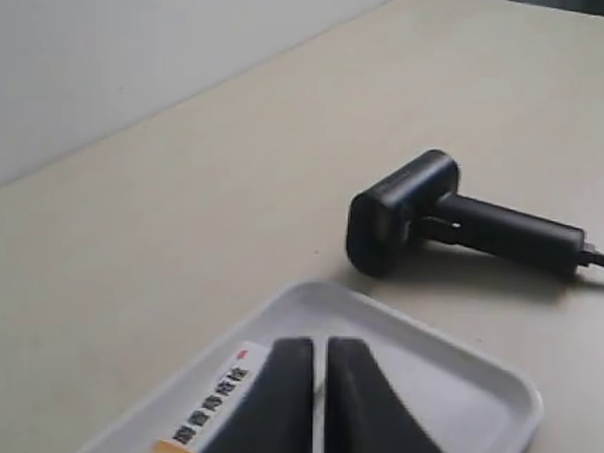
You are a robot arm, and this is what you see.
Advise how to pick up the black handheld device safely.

Grip its handle and avoid tugging the cord.

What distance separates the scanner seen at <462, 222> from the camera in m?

0.502

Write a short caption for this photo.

A black handheld scanner lies on a pale tabletop beside a white tray holding a small package.

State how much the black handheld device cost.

Can't tell from the photo.

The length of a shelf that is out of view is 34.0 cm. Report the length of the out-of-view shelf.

The out-of-view shelf is 34.0 cm long.

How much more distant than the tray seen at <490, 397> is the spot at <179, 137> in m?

0.314

